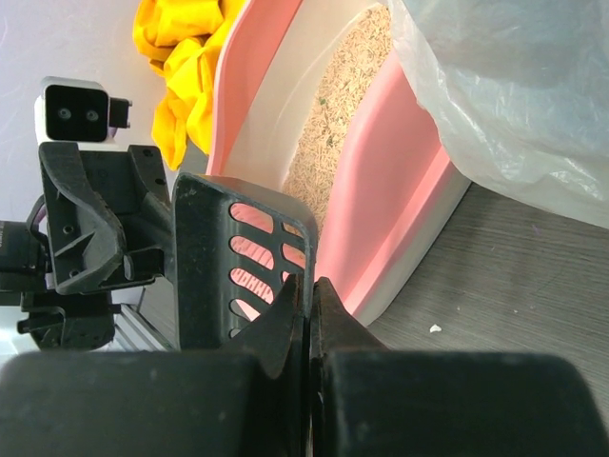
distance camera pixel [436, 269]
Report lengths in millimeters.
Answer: 354
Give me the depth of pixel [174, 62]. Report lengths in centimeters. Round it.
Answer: 70
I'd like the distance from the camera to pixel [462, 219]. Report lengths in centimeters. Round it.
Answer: 35
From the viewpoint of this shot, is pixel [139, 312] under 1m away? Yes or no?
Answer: Yes.
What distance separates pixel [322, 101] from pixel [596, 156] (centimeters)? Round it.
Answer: 39
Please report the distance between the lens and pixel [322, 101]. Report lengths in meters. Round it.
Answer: 0.48
